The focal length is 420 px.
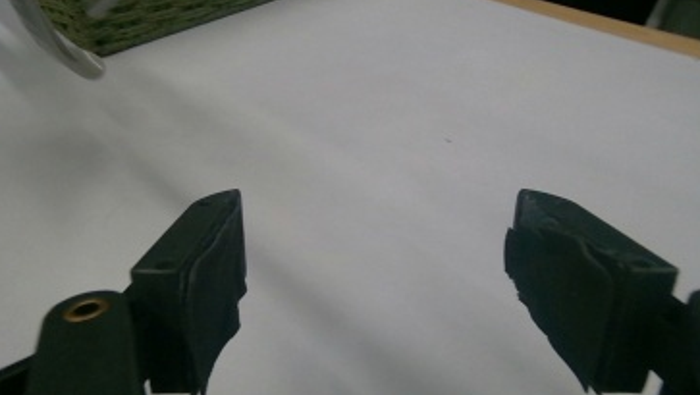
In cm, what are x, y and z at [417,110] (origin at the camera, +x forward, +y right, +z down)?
(27.3, 4.4, -5.7)

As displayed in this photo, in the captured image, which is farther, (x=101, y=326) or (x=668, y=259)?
(x=668, y=259)

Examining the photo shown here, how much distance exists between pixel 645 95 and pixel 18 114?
419mm

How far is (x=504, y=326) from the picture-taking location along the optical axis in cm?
16.5

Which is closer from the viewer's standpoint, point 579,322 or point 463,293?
point 579,322

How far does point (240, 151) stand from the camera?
0.24m

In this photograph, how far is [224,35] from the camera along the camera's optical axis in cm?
34.9

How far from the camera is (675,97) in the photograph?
0.958ft

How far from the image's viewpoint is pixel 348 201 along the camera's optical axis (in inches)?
8.35

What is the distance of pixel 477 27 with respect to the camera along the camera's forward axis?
372 millimetres

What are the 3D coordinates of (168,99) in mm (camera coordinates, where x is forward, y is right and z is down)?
(277, -122, -66)

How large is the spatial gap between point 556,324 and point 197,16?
0.37 meters

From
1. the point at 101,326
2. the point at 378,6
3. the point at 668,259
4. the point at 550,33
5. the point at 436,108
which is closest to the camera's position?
the point at 101,326

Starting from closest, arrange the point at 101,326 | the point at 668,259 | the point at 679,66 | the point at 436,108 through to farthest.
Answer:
the point at 101,326 < the point at 668,259 < the point at 436,108 < the point at 679,66

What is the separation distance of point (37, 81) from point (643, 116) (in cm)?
41.4

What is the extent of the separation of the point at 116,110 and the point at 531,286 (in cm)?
26.9

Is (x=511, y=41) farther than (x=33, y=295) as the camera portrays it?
Yes

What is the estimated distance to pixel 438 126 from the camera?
0.26 m

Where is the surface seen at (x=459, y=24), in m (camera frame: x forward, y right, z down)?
(0.376, 0.099, -0.156)

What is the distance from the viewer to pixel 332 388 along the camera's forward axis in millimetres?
147

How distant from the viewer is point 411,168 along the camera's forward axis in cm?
23.1

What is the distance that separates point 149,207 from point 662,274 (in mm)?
203
